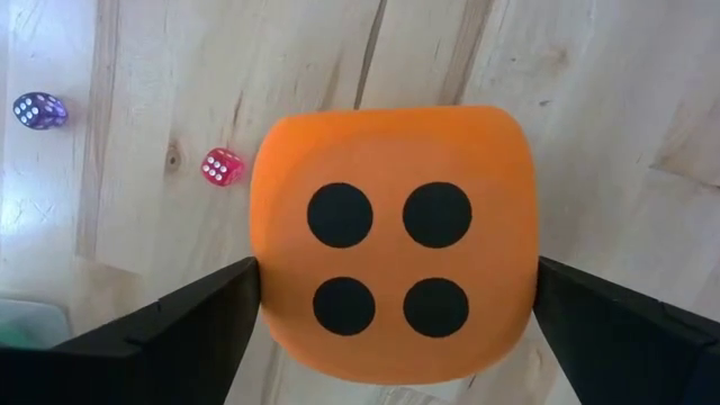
Q: The arm nudges the orange die seen at (x=394, y=221) directly toward the tiny purple die seen at (x=38, y=108). In which image direction does the orange die seen at (x=394, y=221) move, right or left?
A: left
Q: Once the picture is rotated 180 degrees, which would have the larger top-origin y pixel value, the orange die seen at (x=394, y=221) or the tiny purple die seen at (x=38, y=108)?
A: the tiny purple die
Q: Would the tiny purple die seen at (x=38, y=108) be on the right or left hand side of a person facing the camera head-on?
A: right
Q: Suppose a radar at the camera lens pinged once. Would the echo off the tiny purple die seen at (x=38, y=108) arrive before the echo off the orange die seen at (x=394, y=221)?
A: no
